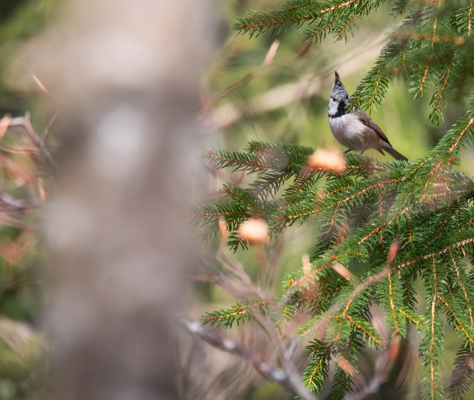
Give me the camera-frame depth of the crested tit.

Estimated at 63.7 cm.

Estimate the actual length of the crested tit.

Best guess, 10.3 cm.

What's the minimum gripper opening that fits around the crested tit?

Approximately 4.1 cm.

